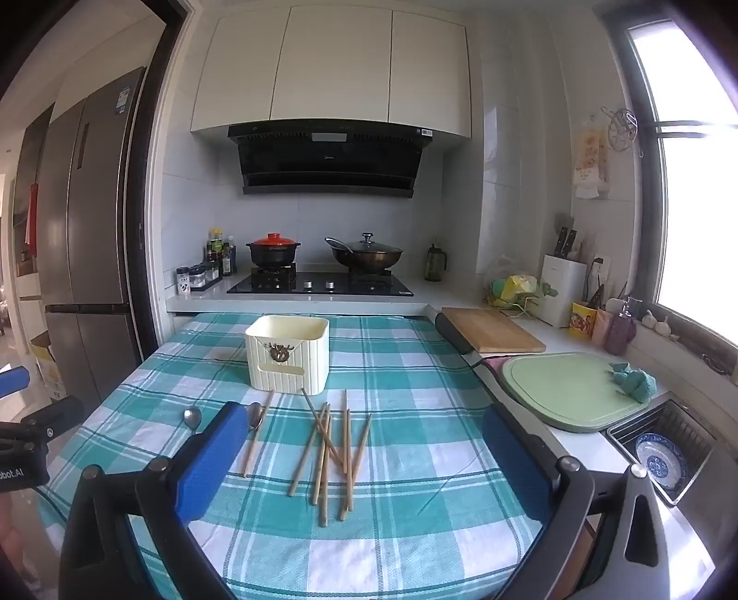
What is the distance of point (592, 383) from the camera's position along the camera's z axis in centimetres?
46.5

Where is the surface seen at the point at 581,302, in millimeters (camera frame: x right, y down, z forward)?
(800, -63, 815)

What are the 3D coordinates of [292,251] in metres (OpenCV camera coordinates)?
(-0.320, -0.301, 1.219)

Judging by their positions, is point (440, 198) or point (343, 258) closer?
point (343, 258)

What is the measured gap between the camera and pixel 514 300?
95.3cm

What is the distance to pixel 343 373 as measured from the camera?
65.3 cm

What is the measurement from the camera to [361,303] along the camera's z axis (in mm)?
1015

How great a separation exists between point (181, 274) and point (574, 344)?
4.747ft

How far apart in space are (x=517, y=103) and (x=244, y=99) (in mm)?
1209

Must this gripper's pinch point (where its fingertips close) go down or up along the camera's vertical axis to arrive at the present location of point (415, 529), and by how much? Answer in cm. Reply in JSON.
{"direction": "down", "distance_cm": 22.7}

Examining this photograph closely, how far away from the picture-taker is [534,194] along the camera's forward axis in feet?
2.96

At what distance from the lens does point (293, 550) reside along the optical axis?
0.789 feet

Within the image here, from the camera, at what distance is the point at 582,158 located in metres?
0.71

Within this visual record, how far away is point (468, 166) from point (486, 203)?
0.767ft

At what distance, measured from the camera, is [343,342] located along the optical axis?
815 millimetres

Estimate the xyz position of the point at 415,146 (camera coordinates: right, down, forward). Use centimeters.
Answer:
(24.3, -81.2, 114.5)

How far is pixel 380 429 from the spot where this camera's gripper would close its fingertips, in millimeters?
381

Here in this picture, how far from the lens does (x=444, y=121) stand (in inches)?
38.82

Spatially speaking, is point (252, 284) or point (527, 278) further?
point (252, 284)

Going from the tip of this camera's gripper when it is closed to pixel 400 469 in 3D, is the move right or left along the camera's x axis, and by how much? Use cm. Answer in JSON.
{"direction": "right", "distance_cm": 5.5}

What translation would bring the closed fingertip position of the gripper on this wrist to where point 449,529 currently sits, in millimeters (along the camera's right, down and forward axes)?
(108, 232, 148)

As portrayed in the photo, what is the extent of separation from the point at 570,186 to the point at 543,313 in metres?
0.56

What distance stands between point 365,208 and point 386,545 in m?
1.47

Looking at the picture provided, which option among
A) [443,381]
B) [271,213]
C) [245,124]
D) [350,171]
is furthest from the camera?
[271,213]

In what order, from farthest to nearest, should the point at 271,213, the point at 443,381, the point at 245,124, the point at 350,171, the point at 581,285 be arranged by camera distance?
the point at 271,213 > the point at 350,171 > the point at 245,124 > the point at 581,285 > the point at 443,381

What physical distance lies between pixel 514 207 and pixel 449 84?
2.130 ft

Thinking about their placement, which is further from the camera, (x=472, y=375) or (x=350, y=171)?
(x=350, y=171)
